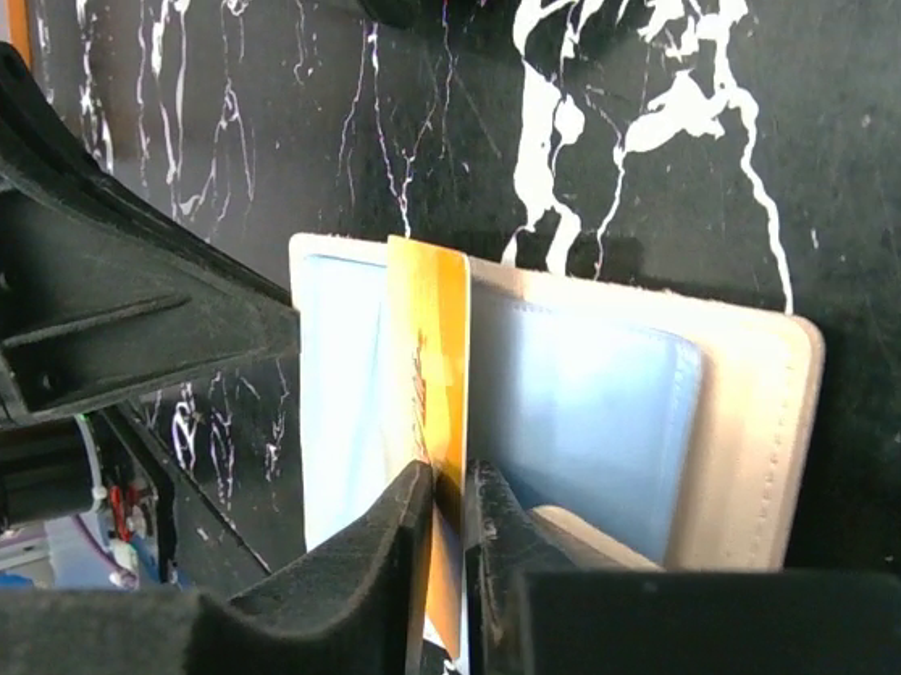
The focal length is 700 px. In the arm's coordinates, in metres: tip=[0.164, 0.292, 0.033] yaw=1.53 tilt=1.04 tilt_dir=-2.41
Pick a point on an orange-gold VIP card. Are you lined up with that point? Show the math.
Orange-gold VIP card: at (427, 268)
Where the gripper would land if it went straight down: (445, 475)
Offset right in the picture ≈ -0.003 m
Offset up in the picture ≈ 0.044 m
Picture right, in the arm's axes = (cos(yaw), sin(yaw)) = (cos(1.53), sin(1.53)) = (0.041, 0.999)
Picture up, in the arm's axes = (-sin(yaw), cos(yaw)) = (-0.999, 0.041)
Move = offset right * picture right + offset up * picture up = -0.003 * (0.041, 0.999) + 0.044 * (-0.999, 0.041) = (-0.044, -0.001) m
New position = tip + move = (0.164, 0.292) + (-0.044, -0.001) = (0.120, 0.291) m
Length of the move = sqrt((-0.044)^2 + (-0.001)^2) = 0.044 m
Lined up (within 0.02 m)? 0.044 >= 0.02, so no
